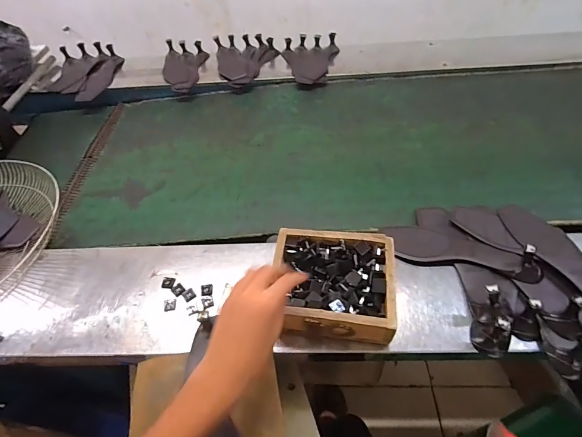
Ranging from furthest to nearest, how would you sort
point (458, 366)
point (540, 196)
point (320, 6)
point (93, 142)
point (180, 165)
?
point (320, 6)
point (458, 366)
point (93, 142)
point (180, 165)
point (540, 196)

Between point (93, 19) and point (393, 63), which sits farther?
point (93, 19)

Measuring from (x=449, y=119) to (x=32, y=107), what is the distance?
1200 mm

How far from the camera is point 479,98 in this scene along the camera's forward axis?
890 millimetres

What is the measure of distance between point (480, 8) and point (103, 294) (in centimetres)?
203.6

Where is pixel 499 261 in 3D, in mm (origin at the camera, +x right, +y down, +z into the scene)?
(327, 68, 530)

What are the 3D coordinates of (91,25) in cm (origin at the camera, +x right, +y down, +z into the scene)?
(-100.2, -96.7, 164.0)

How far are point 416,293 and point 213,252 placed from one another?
0.347m

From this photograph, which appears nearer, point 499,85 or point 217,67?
point 499,85

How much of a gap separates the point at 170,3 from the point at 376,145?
146.7 centimetres

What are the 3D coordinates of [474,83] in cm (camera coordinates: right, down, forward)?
(50.7, -37.4, 93.2)

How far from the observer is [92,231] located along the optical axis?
2.294 ft

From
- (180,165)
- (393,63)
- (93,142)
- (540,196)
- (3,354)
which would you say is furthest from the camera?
(393,63)

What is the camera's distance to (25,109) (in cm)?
98.6

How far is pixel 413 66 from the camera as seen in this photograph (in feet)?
3.235

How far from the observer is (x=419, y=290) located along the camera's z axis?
1.733ft

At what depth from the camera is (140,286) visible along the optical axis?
1.818ft

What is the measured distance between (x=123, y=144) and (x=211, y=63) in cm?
40.6

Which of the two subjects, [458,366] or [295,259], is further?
[458,366]

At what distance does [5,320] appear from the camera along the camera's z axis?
21.41 inches

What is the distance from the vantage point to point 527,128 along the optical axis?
0.777 metres

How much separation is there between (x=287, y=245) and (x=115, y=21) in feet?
5.767

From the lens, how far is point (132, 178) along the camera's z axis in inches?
30.92
